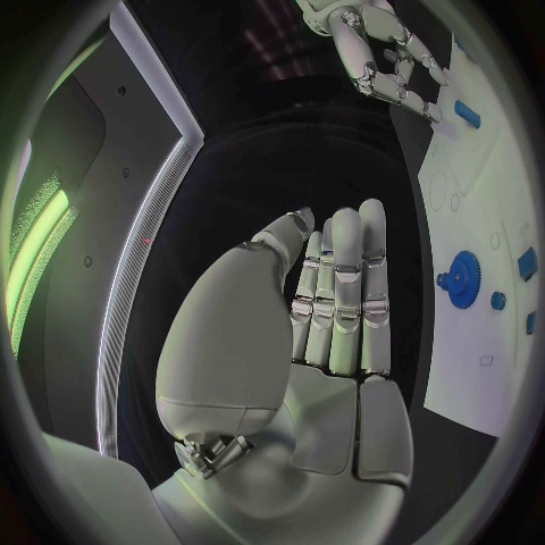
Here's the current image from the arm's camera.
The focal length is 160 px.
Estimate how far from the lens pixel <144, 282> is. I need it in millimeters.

The depth is 1060mm.

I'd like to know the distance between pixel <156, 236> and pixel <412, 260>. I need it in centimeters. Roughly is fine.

approx 178cm

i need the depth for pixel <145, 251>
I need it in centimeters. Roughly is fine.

About 110cm.

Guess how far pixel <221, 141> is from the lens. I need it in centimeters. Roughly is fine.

116cm.

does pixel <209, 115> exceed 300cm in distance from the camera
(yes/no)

no

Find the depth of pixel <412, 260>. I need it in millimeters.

That's 413mm.

